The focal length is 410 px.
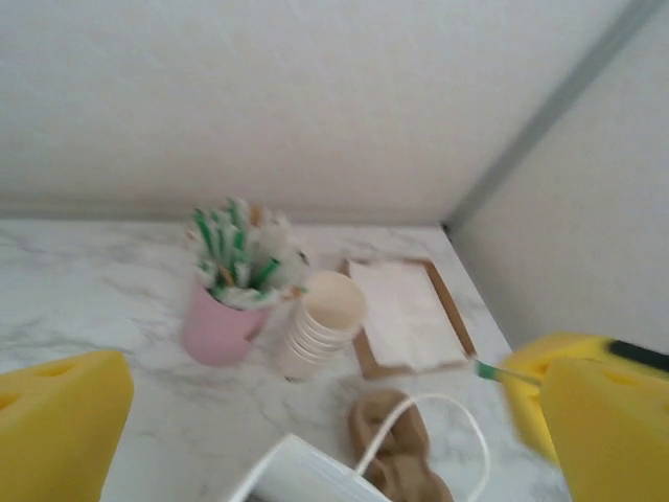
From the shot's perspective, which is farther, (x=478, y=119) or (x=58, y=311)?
(x=478, y=119)

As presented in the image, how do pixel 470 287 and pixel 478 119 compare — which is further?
pixel 470 287

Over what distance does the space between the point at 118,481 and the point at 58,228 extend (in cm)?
38.4

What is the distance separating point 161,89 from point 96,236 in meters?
0.261

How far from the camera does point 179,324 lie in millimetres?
604

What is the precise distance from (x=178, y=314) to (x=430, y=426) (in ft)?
1.439

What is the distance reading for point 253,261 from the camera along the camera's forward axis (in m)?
0.499

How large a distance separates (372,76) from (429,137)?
0.205 metres

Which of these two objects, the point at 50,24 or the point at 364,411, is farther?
the point at 364,411

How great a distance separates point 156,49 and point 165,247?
30.8 centimetres

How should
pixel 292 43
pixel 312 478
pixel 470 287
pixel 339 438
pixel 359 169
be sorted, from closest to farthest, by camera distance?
pixel 312 478 → pixel 292 43 → pixel 339 438 → pixel 359 169 → pixel 470 287

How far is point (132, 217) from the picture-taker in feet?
2.270

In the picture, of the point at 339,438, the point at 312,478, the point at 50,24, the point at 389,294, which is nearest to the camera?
the point at 312,478

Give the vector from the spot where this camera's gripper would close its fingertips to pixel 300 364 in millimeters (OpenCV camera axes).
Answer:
(-44, 123, 451)

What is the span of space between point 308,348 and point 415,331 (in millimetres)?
277

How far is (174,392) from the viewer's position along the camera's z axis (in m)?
0.543

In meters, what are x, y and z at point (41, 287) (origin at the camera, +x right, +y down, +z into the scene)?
(-0.405, 0.051, 0.561)

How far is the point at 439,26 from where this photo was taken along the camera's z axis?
0.595 m

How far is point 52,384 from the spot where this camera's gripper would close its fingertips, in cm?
5.7

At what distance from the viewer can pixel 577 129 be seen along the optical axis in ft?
2.572

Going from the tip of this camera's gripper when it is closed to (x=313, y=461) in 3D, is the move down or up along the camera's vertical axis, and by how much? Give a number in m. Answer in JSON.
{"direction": "down", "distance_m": 0.135}

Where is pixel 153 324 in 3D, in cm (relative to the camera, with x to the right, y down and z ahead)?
(-26.0, 10.8, 58.9)

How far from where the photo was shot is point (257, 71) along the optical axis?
1.850 ft

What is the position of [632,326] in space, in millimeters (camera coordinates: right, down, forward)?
(529, 135, 709)

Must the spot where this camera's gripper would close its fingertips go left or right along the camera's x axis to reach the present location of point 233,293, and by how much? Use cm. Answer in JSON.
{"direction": "left", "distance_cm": 10.9}

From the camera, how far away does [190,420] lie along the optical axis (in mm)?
529

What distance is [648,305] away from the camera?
68.8 cm
